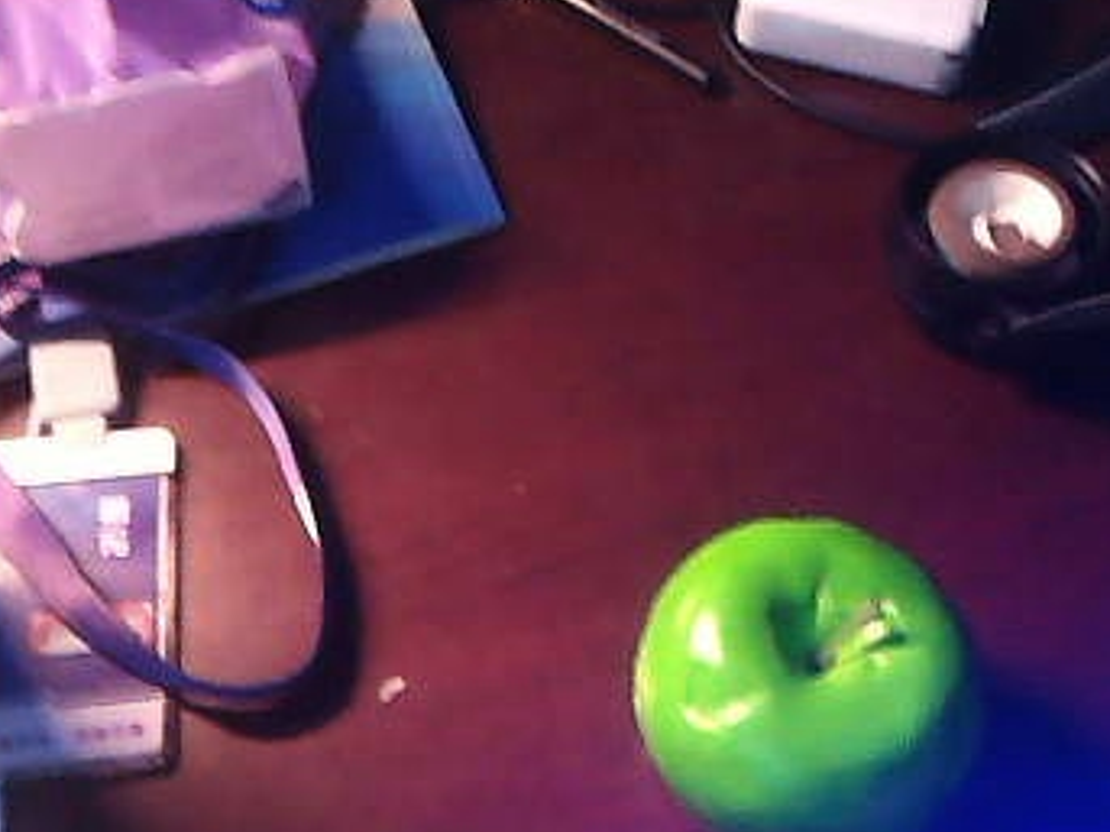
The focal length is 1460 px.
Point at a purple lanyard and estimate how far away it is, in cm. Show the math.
Position in the image: (14, 289)
Edges: (35, 587), (250, 372)
Size in the image = √((250 - 35)² + (587 - 372)²) = 304 px
True size ≈ 9.1 cm
Depth = focal length × true size / size in the image = 1460 × 9.1 / 304 = 43.7 cm
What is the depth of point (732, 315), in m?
0.47
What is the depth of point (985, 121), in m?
0.45
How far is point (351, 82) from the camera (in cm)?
52.8
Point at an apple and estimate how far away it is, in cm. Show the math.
Position in the image: (804, 671)
Edges: (703, 813), (914, 560)
Size in the image = √((914 - 703)² + (813 - 560)²) = 329 px
True size ≈ 7.8 cm
Depth = focal length × true size / size in the image = 1460 × 7.8 / 329 = 34.6 cm
